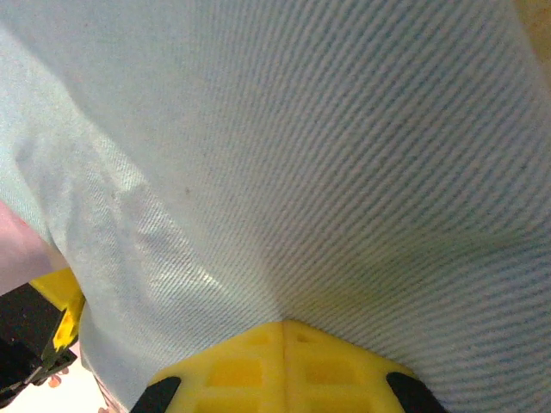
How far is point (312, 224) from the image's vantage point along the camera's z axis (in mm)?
75

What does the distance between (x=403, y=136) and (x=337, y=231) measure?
0.076 ft

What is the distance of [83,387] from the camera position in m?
0.602

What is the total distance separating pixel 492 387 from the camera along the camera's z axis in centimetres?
6.1

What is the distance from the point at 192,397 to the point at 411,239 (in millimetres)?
50

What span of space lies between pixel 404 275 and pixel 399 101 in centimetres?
3.5

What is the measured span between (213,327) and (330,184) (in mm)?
66

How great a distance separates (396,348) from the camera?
2.93 inches

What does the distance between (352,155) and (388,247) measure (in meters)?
0.020

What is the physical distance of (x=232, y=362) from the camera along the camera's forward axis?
0.071 metres

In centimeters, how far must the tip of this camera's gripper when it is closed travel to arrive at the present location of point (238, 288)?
1.9

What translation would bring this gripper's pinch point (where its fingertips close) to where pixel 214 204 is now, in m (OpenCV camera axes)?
(-0.020, -0.037, 0.004)

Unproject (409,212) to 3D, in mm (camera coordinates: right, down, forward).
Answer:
(25, 1, 64)

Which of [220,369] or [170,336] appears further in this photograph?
[170,336]

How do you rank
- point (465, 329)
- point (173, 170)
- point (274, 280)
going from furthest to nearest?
point (173, 170), point (274, 280), point (465, 329)

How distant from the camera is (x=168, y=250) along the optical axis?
117 mm

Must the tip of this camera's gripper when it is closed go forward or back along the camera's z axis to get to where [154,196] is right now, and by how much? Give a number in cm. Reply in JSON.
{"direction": "forward", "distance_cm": 2.7}

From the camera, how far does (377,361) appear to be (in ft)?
0.223

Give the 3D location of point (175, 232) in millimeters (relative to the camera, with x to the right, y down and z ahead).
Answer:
(-35, 9, 114)

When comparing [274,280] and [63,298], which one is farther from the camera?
[63,298]

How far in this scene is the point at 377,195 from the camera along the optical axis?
0.065 metres

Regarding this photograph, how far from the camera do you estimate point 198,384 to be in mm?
62

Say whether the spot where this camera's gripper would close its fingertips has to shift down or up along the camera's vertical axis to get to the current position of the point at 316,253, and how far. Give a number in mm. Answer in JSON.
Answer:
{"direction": "up", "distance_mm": 26}

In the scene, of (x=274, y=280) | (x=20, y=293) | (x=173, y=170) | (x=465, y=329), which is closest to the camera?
(x=465, y=329)

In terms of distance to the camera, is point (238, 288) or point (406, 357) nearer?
point (406, 357)

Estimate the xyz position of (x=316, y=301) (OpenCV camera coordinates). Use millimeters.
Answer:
(9, 23, 83)

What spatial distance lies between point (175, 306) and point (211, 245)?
0.030 metres
